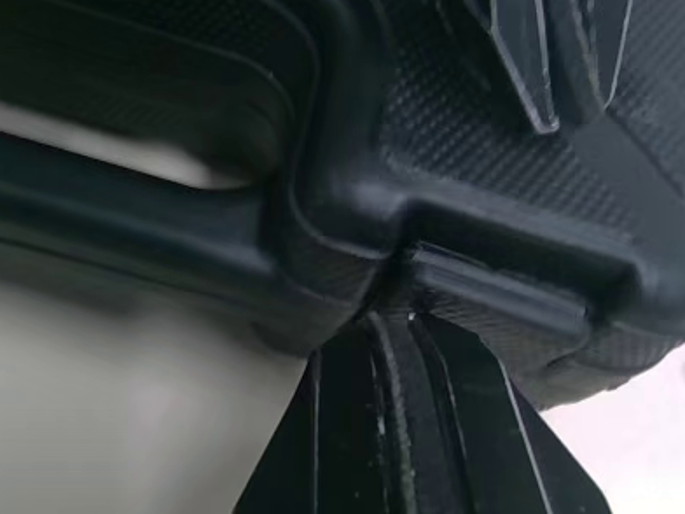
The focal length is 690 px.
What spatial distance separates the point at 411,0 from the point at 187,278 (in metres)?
0.050

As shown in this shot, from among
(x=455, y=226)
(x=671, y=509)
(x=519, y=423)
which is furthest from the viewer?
(x=671, y=509)

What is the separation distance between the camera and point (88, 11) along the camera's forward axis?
0.104 metres

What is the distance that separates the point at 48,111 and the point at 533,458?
10.8cm

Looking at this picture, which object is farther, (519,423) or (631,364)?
(631,364)

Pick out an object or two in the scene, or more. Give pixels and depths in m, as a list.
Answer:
- latch (498, 289): 0.091 m

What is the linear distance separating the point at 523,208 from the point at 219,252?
4.2 cm

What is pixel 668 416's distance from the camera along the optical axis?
5.73 inches

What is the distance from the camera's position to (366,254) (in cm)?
8.8

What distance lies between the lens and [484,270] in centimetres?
9.1

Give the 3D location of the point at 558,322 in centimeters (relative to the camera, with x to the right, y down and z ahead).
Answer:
(3.0, 0.9, 9.4)

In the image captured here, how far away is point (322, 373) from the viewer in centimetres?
7.3

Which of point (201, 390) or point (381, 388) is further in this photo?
point (201, 390)

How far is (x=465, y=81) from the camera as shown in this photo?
3.65 inches

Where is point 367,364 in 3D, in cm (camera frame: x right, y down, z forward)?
(0.3, 1.2, 7.4)

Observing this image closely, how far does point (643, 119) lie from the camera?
0.329ft

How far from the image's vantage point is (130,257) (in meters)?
0.097

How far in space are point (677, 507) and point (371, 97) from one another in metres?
0.108
